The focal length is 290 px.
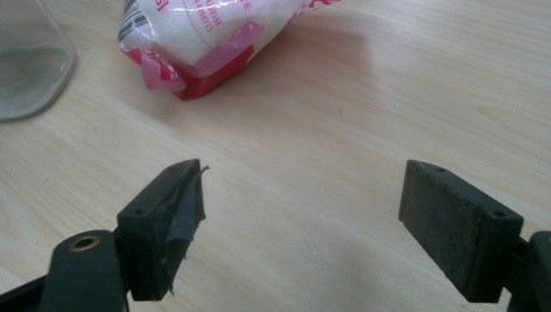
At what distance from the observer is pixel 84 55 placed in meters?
0.204

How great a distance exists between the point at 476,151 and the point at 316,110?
9.1 cm

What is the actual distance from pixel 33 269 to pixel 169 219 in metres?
0.105

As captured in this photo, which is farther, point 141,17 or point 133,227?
point 141,17

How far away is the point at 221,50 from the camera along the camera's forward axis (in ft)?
0.473

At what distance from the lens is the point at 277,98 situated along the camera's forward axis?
0.588 feet

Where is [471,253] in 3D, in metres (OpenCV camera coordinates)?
(0.047, 0.023, 0.067)

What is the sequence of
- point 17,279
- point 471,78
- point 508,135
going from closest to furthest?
point 17,279 < point 508,135 < point 471,78

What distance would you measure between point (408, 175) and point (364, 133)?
72 millimetres

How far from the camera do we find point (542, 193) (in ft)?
0.465

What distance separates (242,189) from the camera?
0.145 meters

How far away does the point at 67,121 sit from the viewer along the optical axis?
0.563ft

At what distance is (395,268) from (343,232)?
26 millimetres

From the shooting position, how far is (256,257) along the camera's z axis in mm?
127

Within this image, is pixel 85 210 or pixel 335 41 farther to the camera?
pixel 335 41

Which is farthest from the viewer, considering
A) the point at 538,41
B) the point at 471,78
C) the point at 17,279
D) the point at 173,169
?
the point at 538,41

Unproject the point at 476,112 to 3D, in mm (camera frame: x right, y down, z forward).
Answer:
(122, -27, 171)

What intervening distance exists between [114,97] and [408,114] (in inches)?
7.22

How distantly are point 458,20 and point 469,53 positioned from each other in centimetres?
4.1

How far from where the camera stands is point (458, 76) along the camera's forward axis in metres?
0.189

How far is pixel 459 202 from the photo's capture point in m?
0.072

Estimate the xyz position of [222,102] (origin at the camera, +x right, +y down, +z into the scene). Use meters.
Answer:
(-0.033, -0.033, 0.178)

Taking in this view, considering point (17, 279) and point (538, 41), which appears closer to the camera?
point (17, 279)
